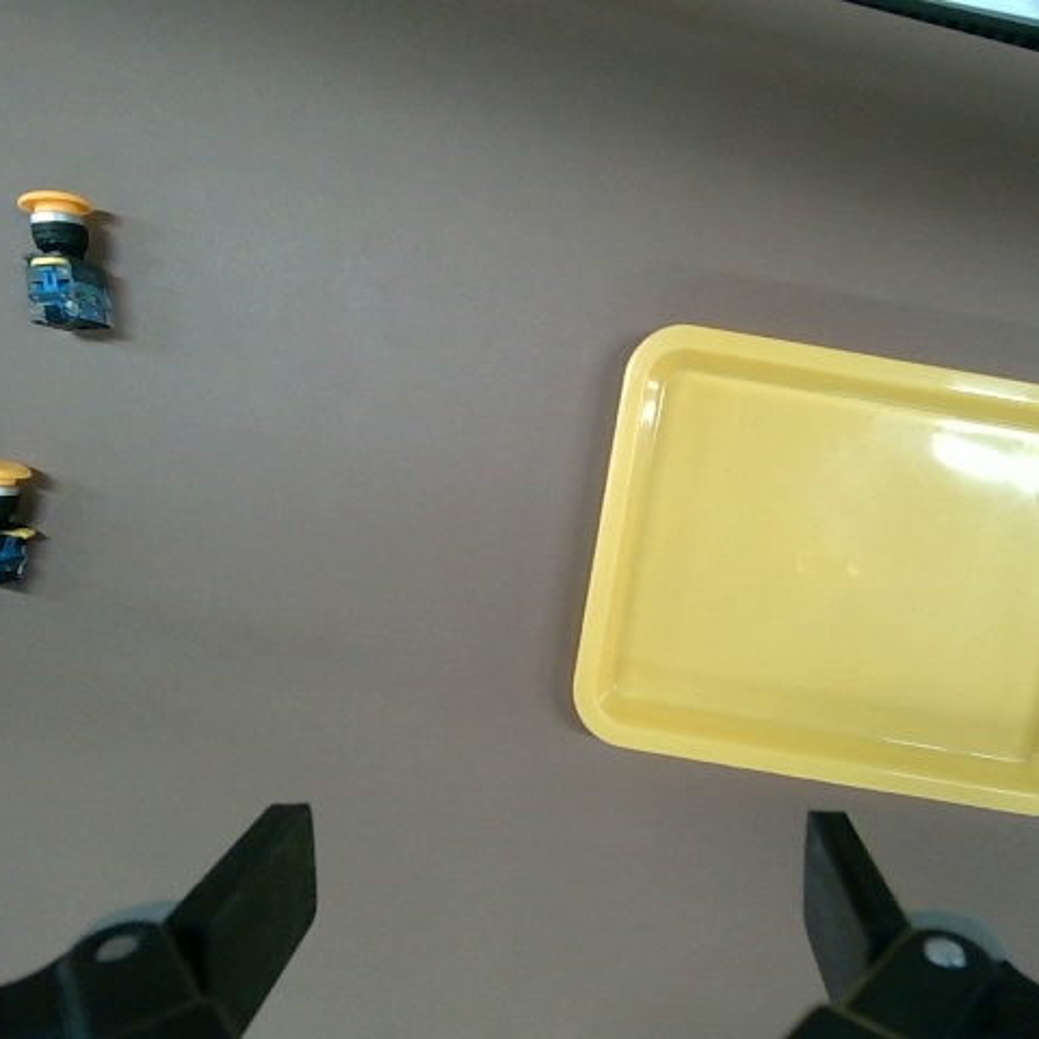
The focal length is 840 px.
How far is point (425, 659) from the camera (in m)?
0.549
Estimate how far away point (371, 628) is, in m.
0.549
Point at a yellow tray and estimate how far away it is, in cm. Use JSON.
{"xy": [869, 561], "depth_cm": 54.0}
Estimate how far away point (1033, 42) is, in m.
0.529
